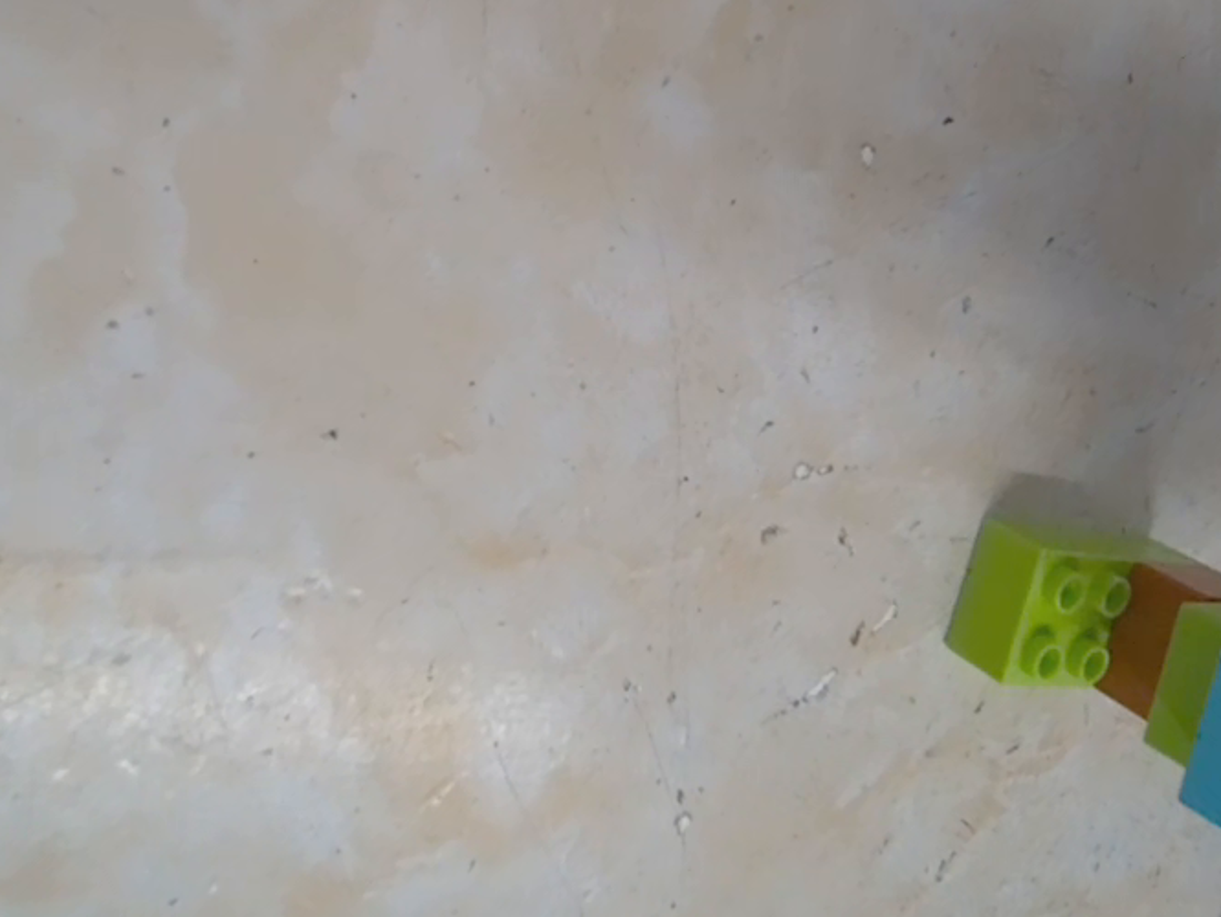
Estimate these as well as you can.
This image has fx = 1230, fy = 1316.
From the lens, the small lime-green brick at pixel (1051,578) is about 28.1 cm away.
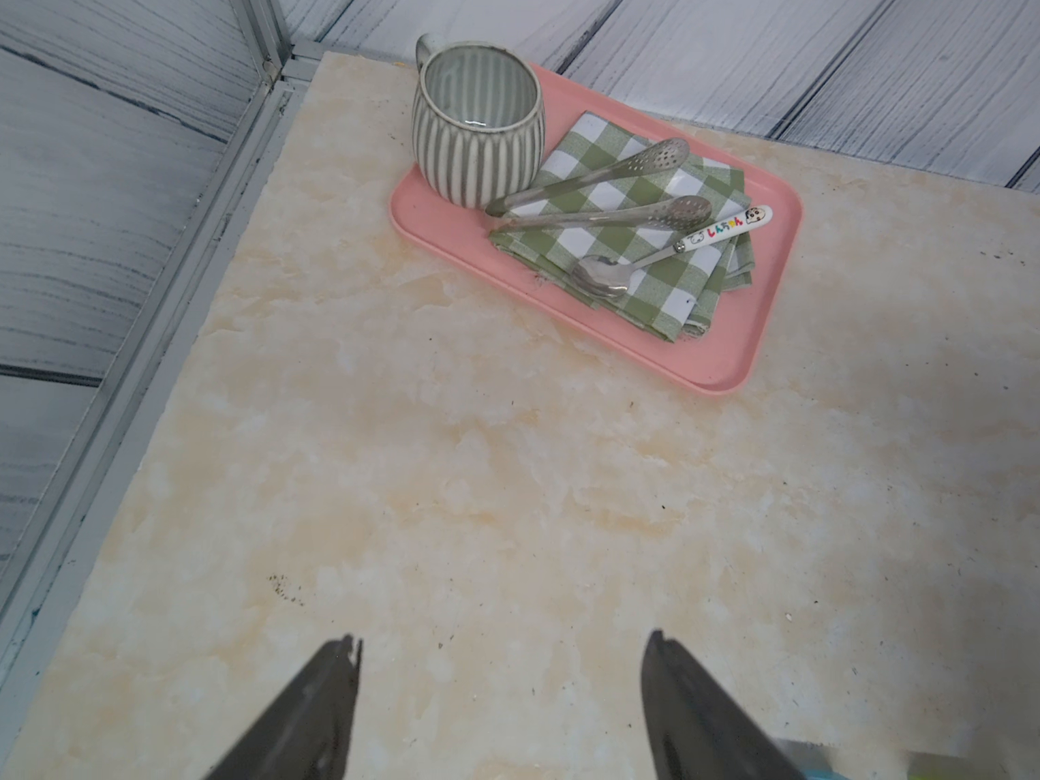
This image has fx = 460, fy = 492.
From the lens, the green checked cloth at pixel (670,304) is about 34.3 cm away.
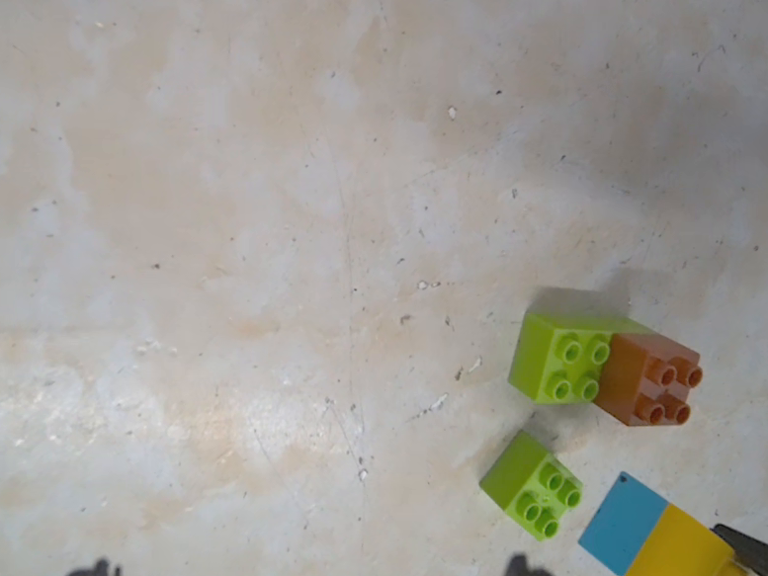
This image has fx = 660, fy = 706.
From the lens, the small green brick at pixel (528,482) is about 28.9 cm away.
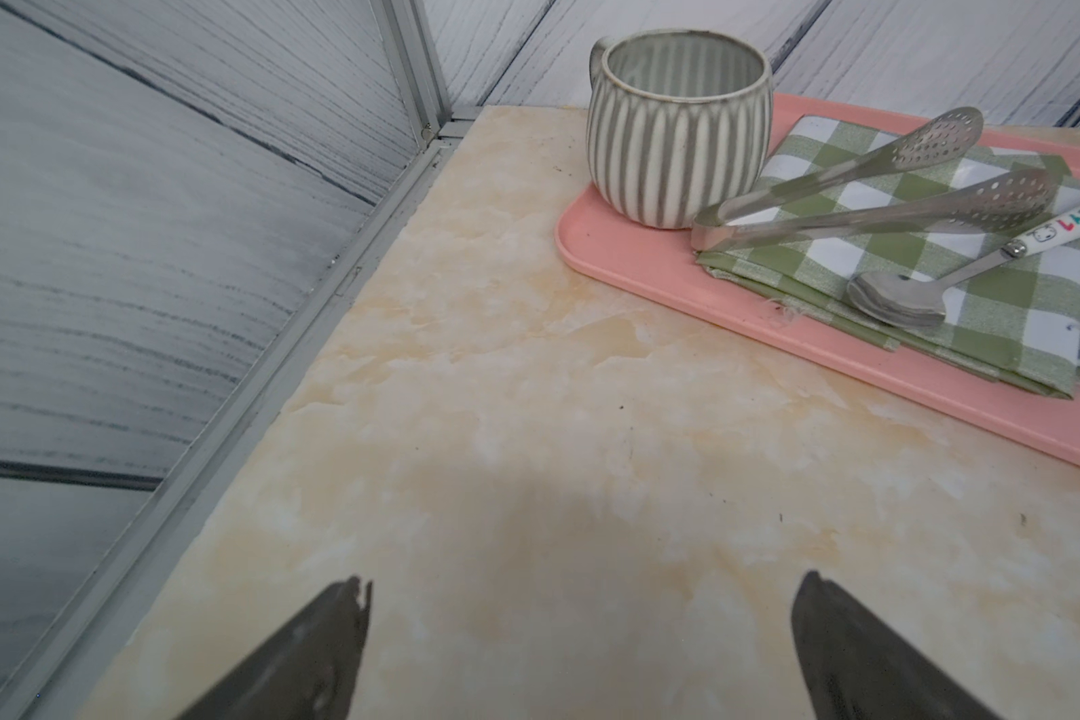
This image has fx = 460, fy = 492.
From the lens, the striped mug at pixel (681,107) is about 21.7 cm away.
